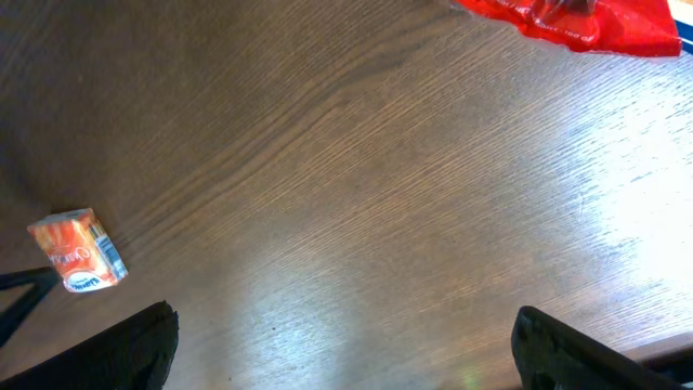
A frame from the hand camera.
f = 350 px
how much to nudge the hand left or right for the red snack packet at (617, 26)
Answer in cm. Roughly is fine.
11 cm right

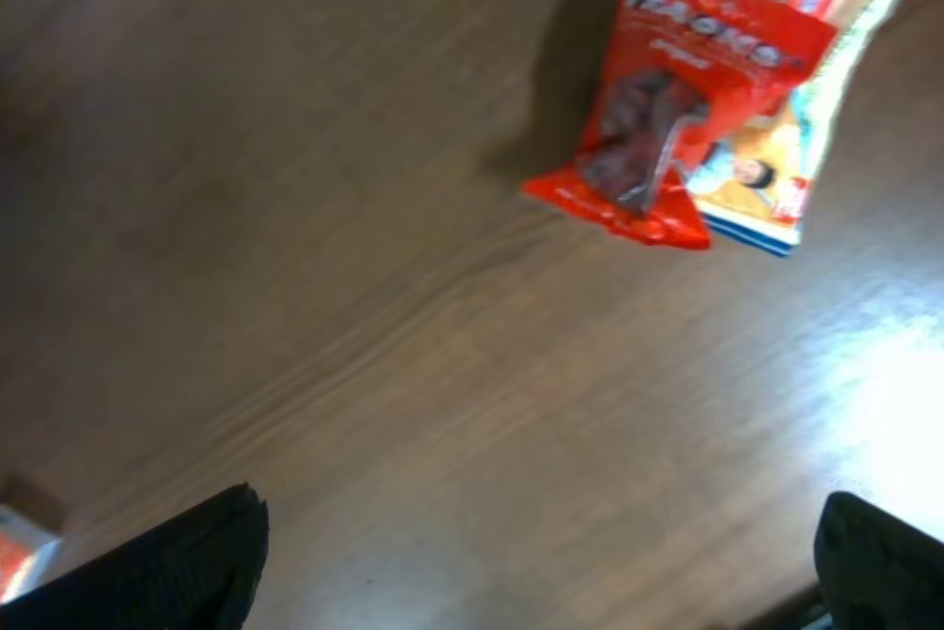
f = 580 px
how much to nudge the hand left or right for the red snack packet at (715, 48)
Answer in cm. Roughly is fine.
9 cm right

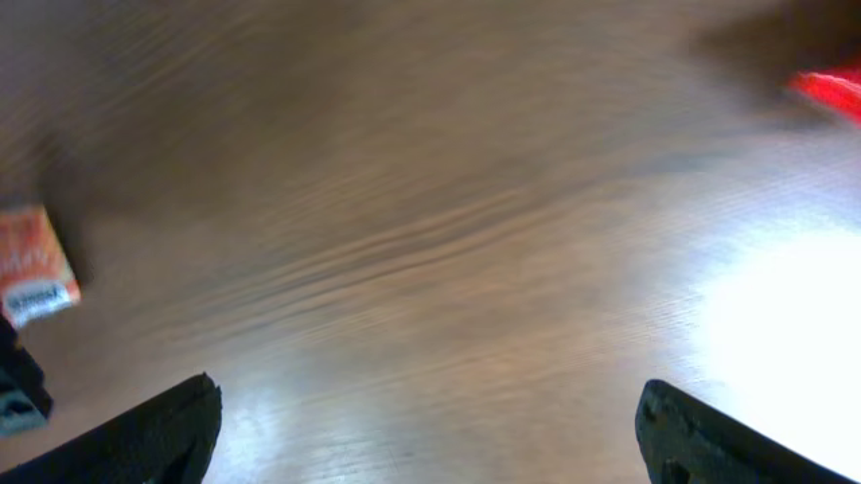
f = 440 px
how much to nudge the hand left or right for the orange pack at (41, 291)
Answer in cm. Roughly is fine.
29 cm left

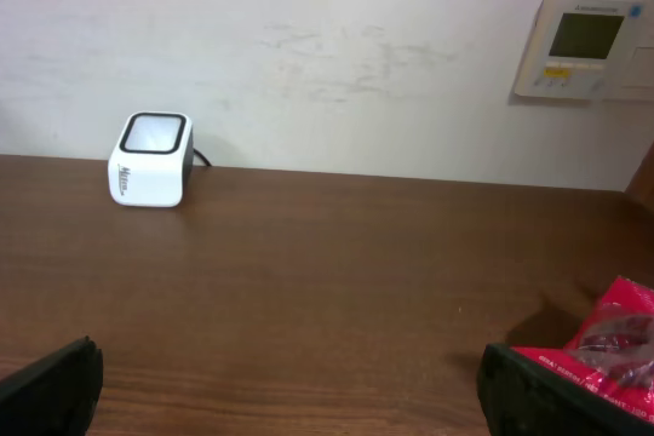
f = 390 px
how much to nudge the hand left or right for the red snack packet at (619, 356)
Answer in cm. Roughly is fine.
20 cm right

